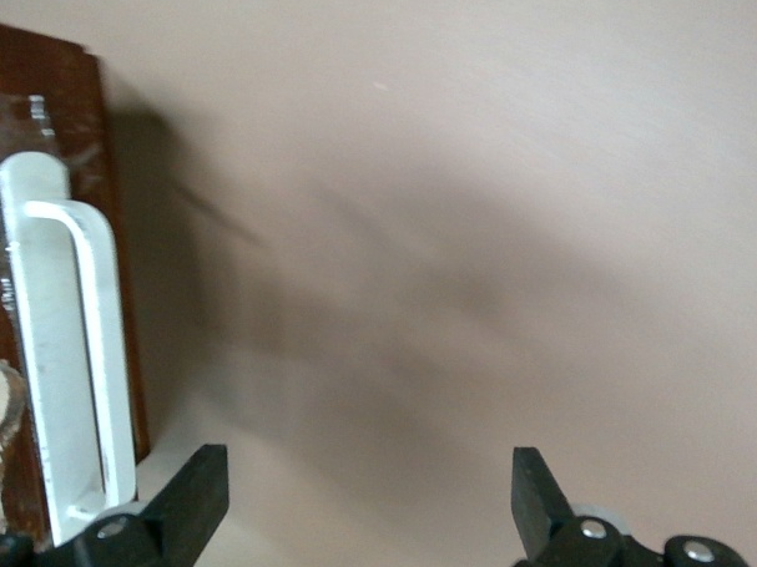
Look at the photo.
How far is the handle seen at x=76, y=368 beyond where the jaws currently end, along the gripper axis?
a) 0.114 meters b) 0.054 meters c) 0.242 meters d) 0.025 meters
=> a)
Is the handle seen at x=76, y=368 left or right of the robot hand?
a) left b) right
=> a)
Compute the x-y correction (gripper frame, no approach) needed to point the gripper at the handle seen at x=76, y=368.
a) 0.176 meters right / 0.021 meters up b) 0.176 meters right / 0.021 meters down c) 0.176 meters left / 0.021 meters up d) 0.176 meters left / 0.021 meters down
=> d)
